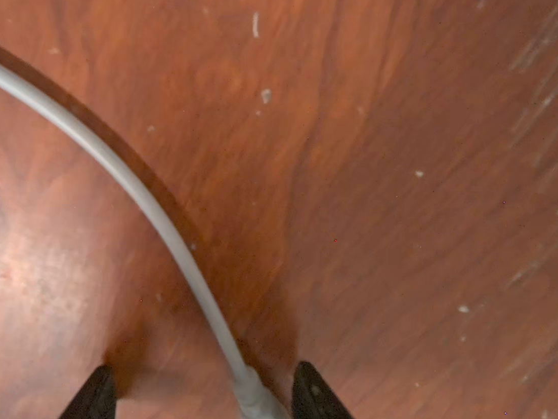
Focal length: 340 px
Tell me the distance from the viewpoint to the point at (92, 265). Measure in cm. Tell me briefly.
Along the camera's viewing axis, the point at (92, 265) is 7.9 cm out.
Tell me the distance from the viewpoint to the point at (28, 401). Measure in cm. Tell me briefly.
Along the camera's viewing axis, the point at (28, 401) is 8.7 cm out.
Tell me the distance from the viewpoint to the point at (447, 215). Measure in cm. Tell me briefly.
Along the camera's viewing axis, the point at (447, 215) is 10.1 cm out.
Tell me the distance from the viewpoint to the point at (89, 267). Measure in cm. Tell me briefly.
Along the camera's viewing axis, the point at (89, 267) is 7.9 cm out.
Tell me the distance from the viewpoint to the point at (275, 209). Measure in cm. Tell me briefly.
Along the camera's viewing axis, the point at (275, 209) is 8.7 cm out.
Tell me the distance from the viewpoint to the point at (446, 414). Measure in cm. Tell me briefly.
Along the camera's viewing axis, the point at (446, 414) is 12.7 cm out.
